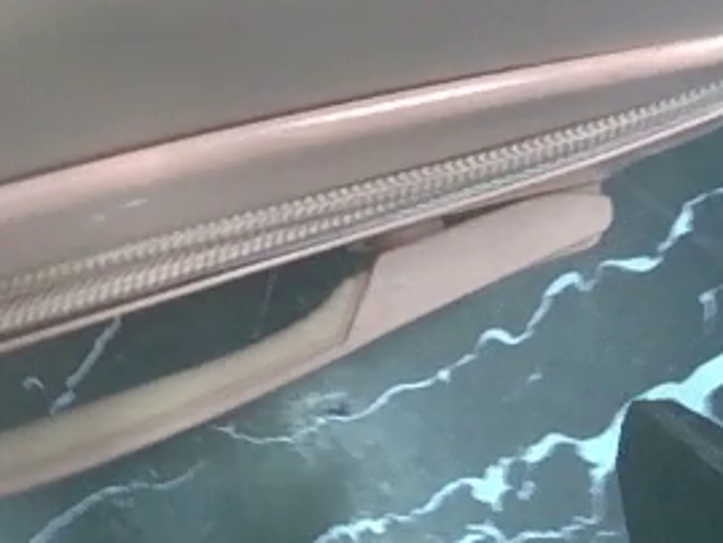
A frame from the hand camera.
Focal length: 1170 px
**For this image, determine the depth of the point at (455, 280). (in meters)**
That's 0.209 m.

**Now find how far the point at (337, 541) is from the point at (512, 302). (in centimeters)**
About 7.3 cm.

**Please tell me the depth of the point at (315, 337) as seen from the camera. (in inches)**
The depth is 8.1 in.

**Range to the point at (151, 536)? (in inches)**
10.6 in or so.

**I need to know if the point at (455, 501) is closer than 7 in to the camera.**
No

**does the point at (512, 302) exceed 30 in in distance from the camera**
No

